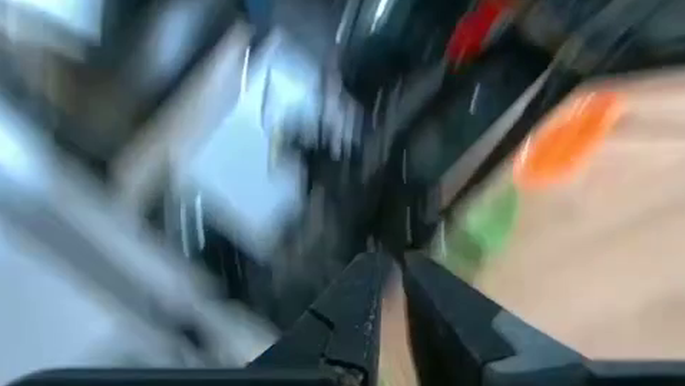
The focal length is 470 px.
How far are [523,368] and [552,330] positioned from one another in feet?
1.02

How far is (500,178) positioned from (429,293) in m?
0.72

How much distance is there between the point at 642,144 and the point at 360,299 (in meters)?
0.51

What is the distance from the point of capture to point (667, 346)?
245 millimetres

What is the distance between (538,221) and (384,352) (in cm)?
28.2

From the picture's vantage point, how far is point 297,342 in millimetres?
66

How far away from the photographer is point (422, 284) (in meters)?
0.09

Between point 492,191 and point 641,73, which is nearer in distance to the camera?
point 641,73

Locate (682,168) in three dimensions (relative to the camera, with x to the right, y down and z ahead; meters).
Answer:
(0.248, -0.018, 0.331)

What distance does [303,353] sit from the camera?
62mm

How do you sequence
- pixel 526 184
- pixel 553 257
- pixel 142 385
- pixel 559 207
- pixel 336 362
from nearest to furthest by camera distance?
pixel 142 385 → pixel 336 362 → pixel 553 257 → pixel 559 207 → pixel 526 184

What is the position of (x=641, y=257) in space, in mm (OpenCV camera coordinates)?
(199, 43, 305)

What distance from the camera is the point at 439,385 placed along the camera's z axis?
78 mm

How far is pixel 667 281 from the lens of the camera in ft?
0.90

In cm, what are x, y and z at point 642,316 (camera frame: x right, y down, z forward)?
(17.8, 7.3, 27.1)

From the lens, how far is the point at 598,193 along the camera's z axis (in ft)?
1.60

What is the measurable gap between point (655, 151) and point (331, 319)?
494mm

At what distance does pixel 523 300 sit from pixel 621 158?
8.98 inches

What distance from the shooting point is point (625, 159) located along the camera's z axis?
487 mm

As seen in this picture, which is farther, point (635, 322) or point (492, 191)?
point (492, 191)

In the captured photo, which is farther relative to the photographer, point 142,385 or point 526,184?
point 526,184

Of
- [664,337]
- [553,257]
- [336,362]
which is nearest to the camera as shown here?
[336,362]

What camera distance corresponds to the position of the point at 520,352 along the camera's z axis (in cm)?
6.1
